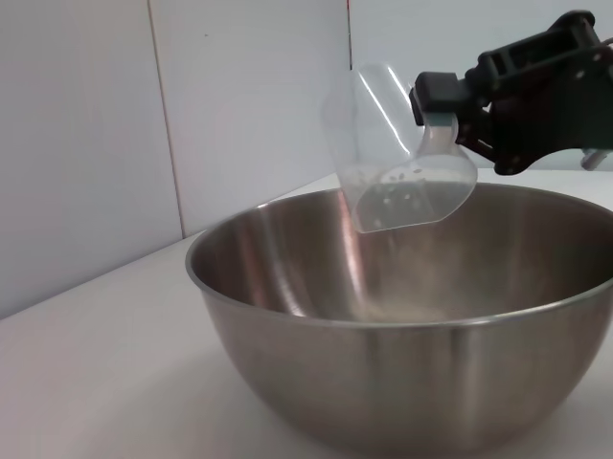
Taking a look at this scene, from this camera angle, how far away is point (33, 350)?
0.412m

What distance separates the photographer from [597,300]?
8.68 inches

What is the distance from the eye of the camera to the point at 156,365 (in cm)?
37.6

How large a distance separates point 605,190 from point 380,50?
0.370 meters

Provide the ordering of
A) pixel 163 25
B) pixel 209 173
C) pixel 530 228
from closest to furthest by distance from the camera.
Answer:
pixel 530 228
pixel 163 25
pixel 209 173

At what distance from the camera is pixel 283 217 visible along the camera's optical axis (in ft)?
1.291

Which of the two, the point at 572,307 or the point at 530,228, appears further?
the point at 530,228

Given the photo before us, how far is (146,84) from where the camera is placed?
56.6cm

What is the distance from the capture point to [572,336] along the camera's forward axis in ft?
0.732

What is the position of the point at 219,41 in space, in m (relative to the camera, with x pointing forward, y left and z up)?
(0.644, 0.088, 0.210)

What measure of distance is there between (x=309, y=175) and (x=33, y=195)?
16.38 inches

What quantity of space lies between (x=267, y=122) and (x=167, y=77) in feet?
0.562

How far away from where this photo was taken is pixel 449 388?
222mm

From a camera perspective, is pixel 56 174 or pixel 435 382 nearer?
pixel 435 382

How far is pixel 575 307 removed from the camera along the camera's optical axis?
215 millimetres

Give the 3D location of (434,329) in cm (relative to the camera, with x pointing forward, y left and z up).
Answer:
(20.9, -4.8, -3.5)

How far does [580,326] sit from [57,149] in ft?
1.403

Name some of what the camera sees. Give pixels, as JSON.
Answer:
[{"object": "cup", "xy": [402, 182]}]
